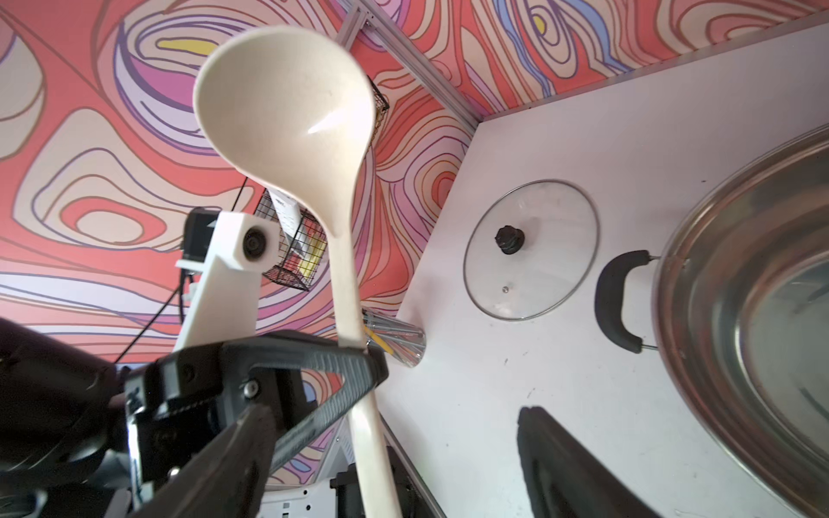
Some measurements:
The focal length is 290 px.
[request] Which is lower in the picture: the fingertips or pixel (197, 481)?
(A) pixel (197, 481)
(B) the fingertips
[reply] (A) pixel (197, 481)
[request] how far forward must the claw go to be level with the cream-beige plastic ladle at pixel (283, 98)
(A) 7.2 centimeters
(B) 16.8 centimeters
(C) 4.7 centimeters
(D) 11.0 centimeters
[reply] (D) 11.0 centimeters
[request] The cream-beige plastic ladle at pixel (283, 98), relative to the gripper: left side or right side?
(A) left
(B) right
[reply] (A) left
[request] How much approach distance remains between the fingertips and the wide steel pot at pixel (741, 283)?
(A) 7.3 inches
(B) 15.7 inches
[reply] (A) 7.3 inches
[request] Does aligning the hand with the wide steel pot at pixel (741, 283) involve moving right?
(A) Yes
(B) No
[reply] (A) Yes
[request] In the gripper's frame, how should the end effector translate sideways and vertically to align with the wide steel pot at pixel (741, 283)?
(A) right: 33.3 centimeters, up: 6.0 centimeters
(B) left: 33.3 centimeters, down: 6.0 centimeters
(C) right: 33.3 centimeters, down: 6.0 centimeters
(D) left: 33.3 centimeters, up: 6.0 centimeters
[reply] (C) right: 33.3 centimeters, down: 6.0 centimeters
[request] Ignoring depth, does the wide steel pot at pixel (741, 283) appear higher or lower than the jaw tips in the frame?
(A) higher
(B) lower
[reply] (A) higher
